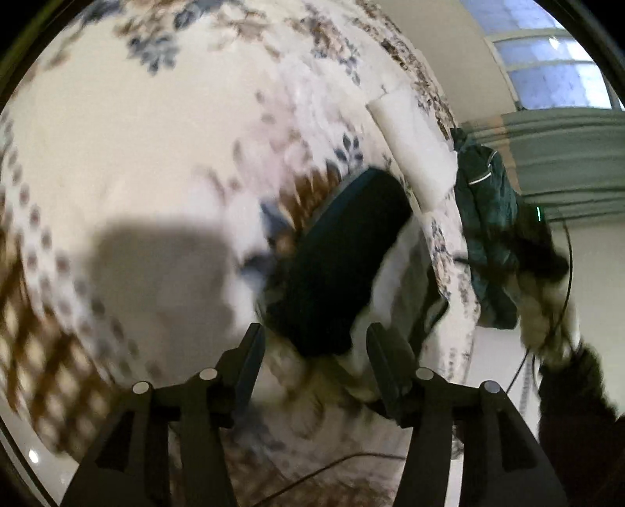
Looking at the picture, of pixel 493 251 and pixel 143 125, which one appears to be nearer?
pixel 143 125

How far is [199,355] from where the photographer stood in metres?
0.143

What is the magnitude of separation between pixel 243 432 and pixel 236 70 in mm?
330

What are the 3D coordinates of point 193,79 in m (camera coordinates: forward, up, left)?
(0.139, 0.156, 0.100)

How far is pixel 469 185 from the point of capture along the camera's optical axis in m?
0.630

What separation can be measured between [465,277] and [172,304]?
31.60 inches

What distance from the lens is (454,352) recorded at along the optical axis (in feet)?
1.904

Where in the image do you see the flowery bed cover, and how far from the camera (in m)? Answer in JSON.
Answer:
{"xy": [156, 137], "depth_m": 0.125}

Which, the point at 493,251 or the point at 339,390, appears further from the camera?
the point at 493,251

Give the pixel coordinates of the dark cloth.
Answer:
(344, 257)

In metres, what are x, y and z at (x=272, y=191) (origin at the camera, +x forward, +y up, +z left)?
(0.197, 0.061, 0.034)

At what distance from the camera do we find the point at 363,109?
13.06 inches

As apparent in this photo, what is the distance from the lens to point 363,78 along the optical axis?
343 mm

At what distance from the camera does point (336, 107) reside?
277 millimetres

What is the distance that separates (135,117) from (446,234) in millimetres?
639

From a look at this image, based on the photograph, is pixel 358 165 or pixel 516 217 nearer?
pixel 358 165

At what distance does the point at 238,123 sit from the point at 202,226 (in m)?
0.098

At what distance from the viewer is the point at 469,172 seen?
24.28 inches

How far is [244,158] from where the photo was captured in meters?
0.178
